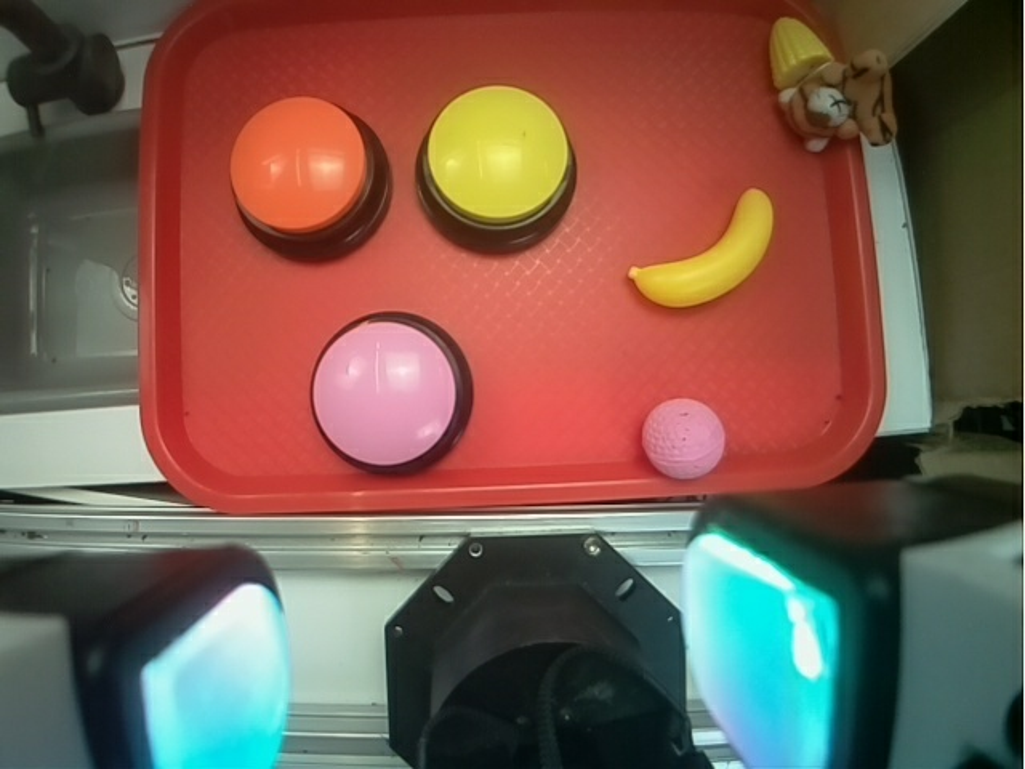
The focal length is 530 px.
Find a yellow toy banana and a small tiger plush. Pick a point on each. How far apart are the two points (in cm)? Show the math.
Yellow toy banana: pixel (708, 257), depth: about 27.1 cm
Small tiger plush: pixel (840, 95), depth: about 27.2 cm
Difference across the image: about 12.3 cm
Depth difference = 27.2 - 27.1 = 0.1 cm
Total distance = sqrt(difference across the image^2 + depth difference^2) = sqrt(12.3^2 + 0.1^2) = 12.3 cm
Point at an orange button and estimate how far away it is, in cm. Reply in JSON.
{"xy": [300, 165], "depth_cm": 25.2}
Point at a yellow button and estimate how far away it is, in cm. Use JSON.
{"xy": [498, 156], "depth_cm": 25.4}
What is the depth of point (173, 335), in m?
0.285
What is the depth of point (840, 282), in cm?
29.3
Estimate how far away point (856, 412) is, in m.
0.285
